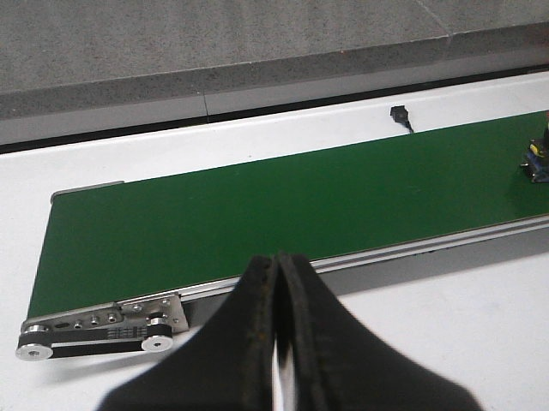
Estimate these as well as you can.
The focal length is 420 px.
- Which sits in front relative to the camera, the point at x=448, y=15 or the point at x=199, y=345?
- The point at x=199, y=345.
- Of the point at x=145, y=253 and the point at x=269, y=305, which one is farther from the camera?
- The point at x=145, y=253.
- Can you tell how far the point at x=471, y=91 is from the camera? Roughly is fine. Spell it out.
- Six hundred seventy-nine millimetres.
- Report the depth value at the point at x=84, y=216. Roughly is fine. Spell it out.
- Four hundred thirty-six millimetres.
- depth of the point at x=123, y=142
Roughly is fine. Spell it out.
- Six hundred twenty-six millimetres.
- What is the Euclidean distance between the point at x=123, y=142 and the point at x=471, y=91? Roughly is fine. Spell it out.
- Five hundred forty-nine millimetres.
